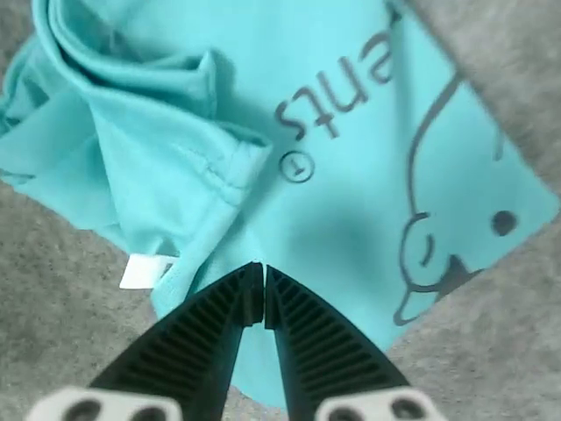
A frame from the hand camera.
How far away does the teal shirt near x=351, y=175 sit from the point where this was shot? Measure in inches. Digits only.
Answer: 5.5
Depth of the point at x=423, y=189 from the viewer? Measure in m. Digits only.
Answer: 0.142
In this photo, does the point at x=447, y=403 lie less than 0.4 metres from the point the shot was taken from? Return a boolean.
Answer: true
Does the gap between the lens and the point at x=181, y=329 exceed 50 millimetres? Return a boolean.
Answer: true
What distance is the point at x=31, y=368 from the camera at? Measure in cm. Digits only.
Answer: 19.9
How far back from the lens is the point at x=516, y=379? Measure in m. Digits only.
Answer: 0.197
